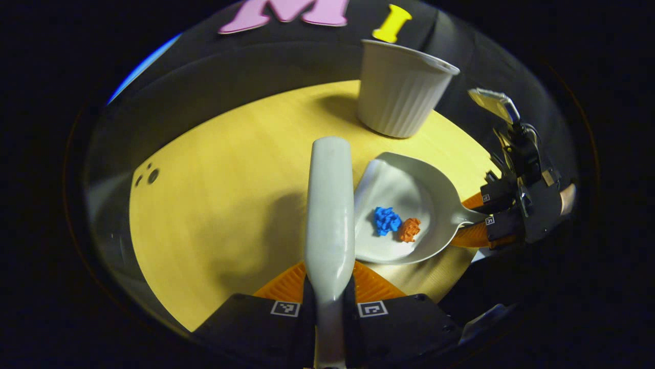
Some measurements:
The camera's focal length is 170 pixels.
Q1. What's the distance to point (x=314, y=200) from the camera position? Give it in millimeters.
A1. 118

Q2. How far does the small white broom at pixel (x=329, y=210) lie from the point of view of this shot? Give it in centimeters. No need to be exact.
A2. 11

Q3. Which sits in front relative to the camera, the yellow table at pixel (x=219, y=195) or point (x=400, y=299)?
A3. point (x=400, y=299)

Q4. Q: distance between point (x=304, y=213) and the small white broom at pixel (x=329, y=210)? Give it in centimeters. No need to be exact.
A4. 11

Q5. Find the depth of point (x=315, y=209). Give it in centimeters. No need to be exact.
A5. 11

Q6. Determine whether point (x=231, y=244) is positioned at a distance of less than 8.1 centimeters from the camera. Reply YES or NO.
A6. NO

